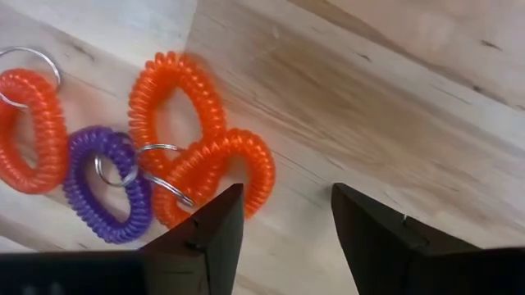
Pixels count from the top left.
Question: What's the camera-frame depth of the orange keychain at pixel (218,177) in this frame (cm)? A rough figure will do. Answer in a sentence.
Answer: In camera coordinates, the orange keychain at pixel (218,177) has a depth of 11 cm.

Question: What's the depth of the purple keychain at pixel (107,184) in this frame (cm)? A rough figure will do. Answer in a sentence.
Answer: In camera coordinates, the purple keychain at pixel (107,184) has a depth of 13 cm.

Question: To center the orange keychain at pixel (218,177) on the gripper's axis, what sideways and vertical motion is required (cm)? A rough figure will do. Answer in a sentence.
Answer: The horizontal and vertical correction to target the orange keychain at pixel (218,177) is 3 cm to the left and 0 cm up.

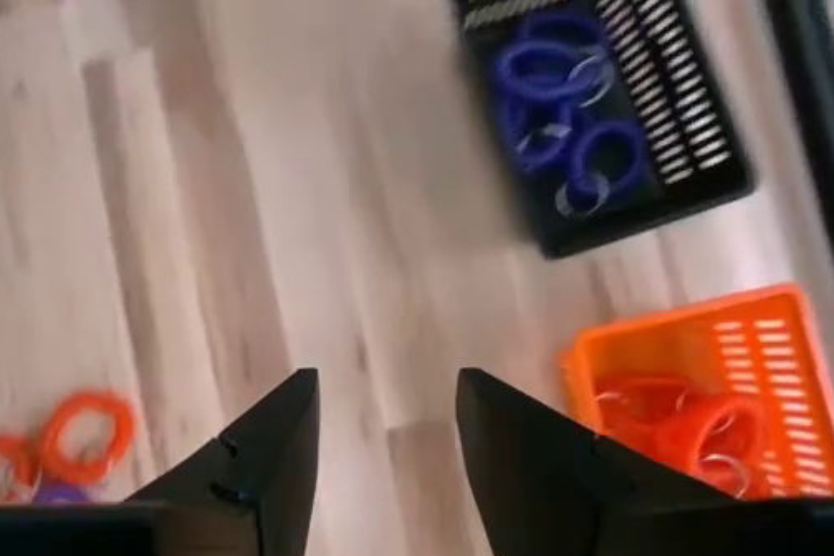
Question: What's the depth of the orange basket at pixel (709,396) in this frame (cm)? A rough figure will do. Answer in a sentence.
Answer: In camera coordinates, the orange basket at pixel (709,396) has a depth of 28 cm.

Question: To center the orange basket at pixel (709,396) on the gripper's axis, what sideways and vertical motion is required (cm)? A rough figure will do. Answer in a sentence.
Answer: The horizontal and vertical correction to target the orange basket at pixel (709,396) is 18 cm to the right and 9 cm down.

